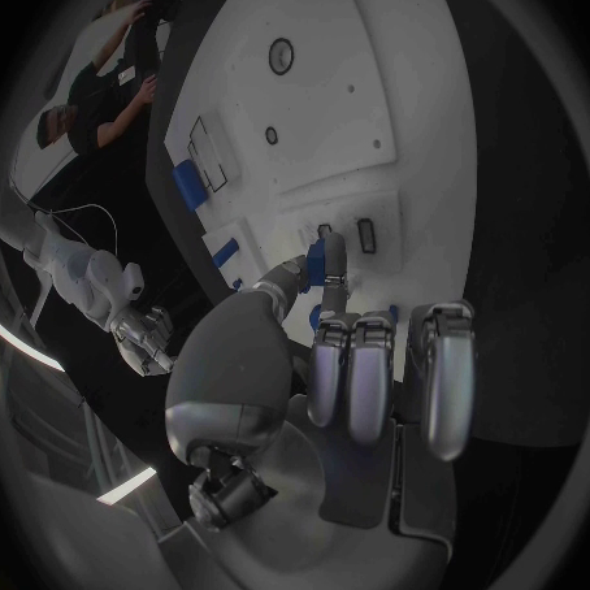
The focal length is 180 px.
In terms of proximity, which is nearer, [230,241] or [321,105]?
[321,105]

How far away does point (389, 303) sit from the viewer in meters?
0.158

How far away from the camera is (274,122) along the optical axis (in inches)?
4.45

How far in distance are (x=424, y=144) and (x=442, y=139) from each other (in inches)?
0.46

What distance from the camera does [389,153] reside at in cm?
8.3

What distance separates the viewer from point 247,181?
0.596ft

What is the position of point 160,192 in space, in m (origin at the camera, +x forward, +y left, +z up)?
(0.414, 0.407, 0.244)

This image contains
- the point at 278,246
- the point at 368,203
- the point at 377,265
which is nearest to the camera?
the point at 368,203

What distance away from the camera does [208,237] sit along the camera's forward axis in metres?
0.300

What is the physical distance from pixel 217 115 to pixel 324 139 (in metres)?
0.132

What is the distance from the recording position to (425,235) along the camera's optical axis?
10.2 centimetres

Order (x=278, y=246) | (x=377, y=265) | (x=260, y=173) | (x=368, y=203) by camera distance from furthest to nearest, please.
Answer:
(x=278, y=246) > (x=260, y=173) > (x=377, y=265) > (x=368, y=203)

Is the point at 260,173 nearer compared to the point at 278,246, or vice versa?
the point at 260,173

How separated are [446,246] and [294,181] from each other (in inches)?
4.87

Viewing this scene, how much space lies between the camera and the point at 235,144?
15.9 centimetres

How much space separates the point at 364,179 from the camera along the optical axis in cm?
10.9

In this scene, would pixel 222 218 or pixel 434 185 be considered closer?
pixel 434 185

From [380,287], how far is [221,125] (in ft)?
0.702

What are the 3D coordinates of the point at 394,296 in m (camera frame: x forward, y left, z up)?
(0.150, -0.092, -0.001)

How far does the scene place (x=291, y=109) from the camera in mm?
100

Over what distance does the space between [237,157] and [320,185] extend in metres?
0.104

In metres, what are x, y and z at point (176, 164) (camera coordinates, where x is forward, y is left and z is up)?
(0.252, 0.220, 0.191)

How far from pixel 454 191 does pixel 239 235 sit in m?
0.235
